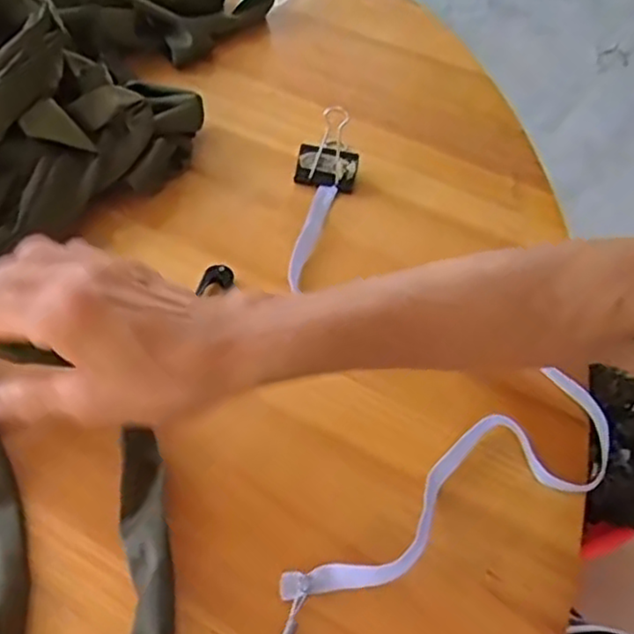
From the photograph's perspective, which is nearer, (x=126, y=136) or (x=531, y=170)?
(x=126, y=136)

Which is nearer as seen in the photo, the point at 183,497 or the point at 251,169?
the point at 183,497

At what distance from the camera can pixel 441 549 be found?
34.7 centimetres

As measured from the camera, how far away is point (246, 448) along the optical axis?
0.37 meters

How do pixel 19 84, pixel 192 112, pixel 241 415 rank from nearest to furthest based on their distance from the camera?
pixel 241 415 → pixel 19 84 → pixel 192 112

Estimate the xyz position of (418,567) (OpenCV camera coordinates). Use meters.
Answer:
(0.048, 0.120, 0.341)

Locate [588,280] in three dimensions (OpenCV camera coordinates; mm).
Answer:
(120, -16, 323)

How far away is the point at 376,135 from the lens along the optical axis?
521 millimetres

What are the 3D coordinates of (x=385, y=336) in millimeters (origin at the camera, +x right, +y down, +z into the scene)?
(30, 9, 318)

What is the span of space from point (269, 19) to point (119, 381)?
1.488ft

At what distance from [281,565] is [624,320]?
7.63 inches

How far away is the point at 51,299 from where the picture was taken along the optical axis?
0.882 feet

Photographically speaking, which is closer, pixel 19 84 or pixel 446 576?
pixel 446 576

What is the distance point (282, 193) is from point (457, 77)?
0.596 feet

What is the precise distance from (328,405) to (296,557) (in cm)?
8.5

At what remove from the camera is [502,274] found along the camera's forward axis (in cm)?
32.6

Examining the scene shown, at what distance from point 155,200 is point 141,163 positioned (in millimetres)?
27

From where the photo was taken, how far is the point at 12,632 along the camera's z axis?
293 millimetres

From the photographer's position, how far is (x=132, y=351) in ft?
0.89

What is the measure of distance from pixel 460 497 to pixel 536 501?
0.04m

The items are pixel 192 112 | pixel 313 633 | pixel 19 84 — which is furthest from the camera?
pixel 192 112

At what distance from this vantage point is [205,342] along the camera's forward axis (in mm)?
282

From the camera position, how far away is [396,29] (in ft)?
1.95
